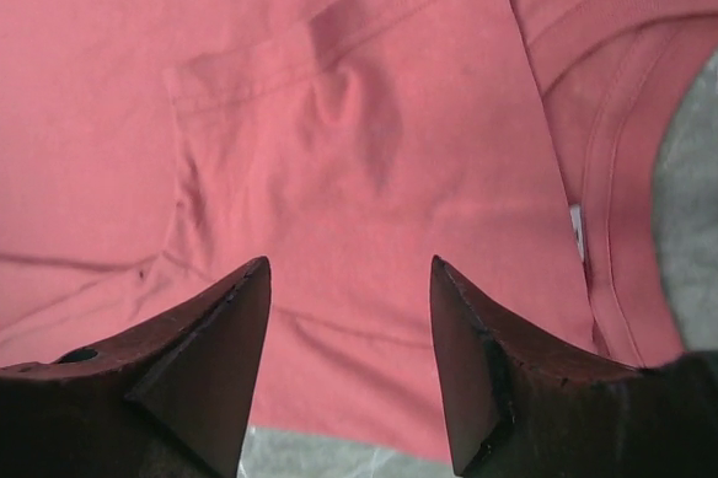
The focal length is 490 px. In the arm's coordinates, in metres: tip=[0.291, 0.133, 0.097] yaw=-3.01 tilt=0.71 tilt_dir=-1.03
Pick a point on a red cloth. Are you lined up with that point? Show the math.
Red cloth: pixel (473, 78)
Spot straight below the gripper: (415, 210)
Error right in the picture ≈ 0.024 m
Error up in the picture ≈ 0.059 m
Picture right, in the arm's axes = (cos(yaw), sin(yaw)) = (cos(-3.01), sin(-3.01)) = (-0.991, -0.131)
Picture up, in the arm's axes = (-sin(yaw), cos(yaw)) = (0.131, -0.991)
Move = error right * picture right + error up * picture up = 0.024 * (-0.991, -0.131) + 0.059 * (0.131, -0.991) = (-0.016, -0.062) m
Target = tip + move = (0.291, 0.133) + (-0.016, -0.062) = (0.275, 0.071) m
Distance to move = sqrt((-0.016)^2 + (-0.062)^2) = 0.064 m
Lined up (within 0.02 m)? 0.064 >= 0.02, so no
